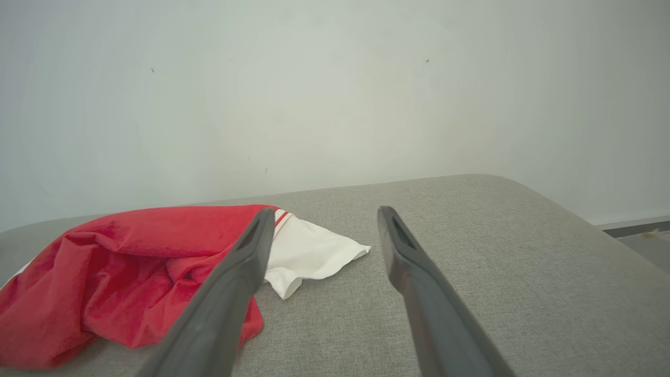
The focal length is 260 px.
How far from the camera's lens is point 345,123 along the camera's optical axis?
1.884 ft

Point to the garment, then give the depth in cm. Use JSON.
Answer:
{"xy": [131, 267], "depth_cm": 23.9}

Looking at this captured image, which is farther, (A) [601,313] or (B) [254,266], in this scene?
(A) [601,313]

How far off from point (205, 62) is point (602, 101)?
879 millimetres

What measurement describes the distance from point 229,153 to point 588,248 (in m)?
0.643

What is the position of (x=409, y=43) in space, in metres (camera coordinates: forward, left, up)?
(0.509, -0.145, 0.333)

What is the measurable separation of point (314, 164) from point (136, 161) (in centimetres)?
42.2

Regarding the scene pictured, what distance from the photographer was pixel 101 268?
219mm

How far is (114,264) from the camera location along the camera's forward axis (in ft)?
0.747

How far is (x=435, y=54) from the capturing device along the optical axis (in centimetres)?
51.8

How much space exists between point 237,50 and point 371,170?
37.9 cm

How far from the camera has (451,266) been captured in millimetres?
263

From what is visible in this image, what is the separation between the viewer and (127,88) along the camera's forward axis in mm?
530

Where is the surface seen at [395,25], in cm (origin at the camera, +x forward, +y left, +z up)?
(49.5, -11.5, 35.9)

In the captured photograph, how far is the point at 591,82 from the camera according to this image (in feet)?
1.780

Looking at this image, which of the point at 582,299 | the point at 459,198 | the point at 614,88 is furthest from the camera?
the point at 614,88

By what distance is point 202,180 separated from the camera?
2.042 feet

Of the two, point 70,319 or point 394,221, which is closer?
point 394,221
